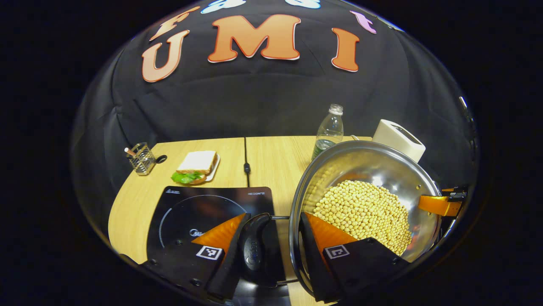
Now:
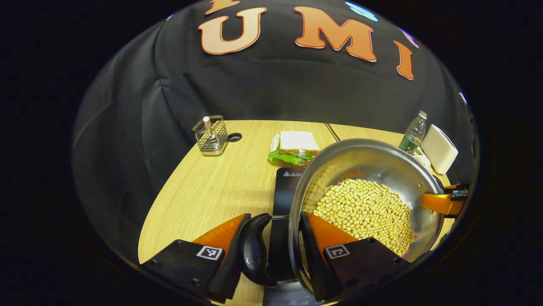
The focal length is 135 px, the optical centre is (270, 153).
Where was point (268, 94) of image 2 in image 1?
[193, 115]
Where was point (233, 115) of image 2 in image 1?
[171, 136]
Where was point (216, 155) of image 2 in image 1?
[144, 175]
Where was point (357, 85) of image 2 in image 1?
[279, 91]
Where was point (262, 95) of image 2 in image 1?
[188, 116]
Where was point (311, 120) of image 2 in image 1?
[235, 135]
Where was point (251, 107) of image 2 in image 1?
[183, 128]
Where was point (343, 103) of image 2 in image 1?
[265, 113]
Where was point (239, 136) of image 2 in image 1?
[165, 157]
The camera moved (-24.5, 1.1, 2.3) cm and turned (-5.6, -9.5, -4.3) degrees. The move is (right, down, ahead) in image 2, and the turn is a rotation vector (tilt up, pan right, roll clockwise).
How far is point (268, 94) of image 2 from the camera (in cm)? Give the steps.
Same point in image 1: (193, 115)
Lens distortion: too large to triangulate
Depth by eye ~ 54.5 cm
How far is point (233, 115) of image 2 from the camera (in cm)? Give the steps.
Same point in image 1: (171, 136)
Lens distortion: too large to triangulate
Depth by eye ~ 65.0 cm
